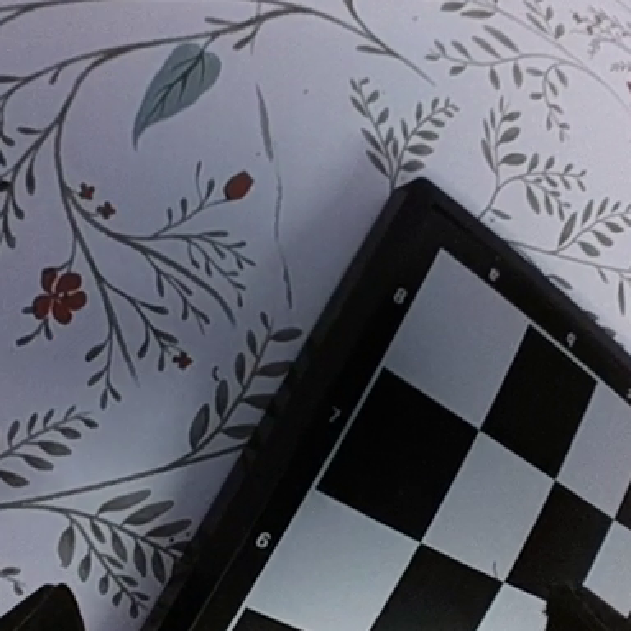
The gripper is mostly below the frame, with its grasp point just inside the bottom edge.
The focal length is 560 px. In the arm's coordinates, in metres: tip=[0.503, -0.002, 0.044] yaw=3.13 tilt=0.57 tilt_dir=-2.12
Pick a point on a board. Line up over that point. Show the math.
Board: at (464, 454)
Spot straight below the gripper: (276, 575)
Error right in the picture ~ 0.048 m
Error up in the picture ~ 0.025 m
Picture right, in the arm's axes = (cos(yaw), sin(yaw)) = (cos(3.13), sin(3.13)) = (-1.000, 0.012)
Picture up, in the arm's axes = (-sin(yaw), cos(yaw)) = (-0.012, -1.000)
Move = error right * picture right + error up * picture up = 0.048 * (-1.000, 0.012) + 0.025 * (-0.012, -1.000) = (-0.048, -0.024) m
Goal = tip + move = (0.503, -0.002) + (-0.048, -0.024) = (0.455, -0.026) m
Distance to move = sqrt((-0.048)**2 + (-0.024)**2) = 0.054 m
Lined up before the move (within 0.02 m)? 0.054 >= 0.02, so no
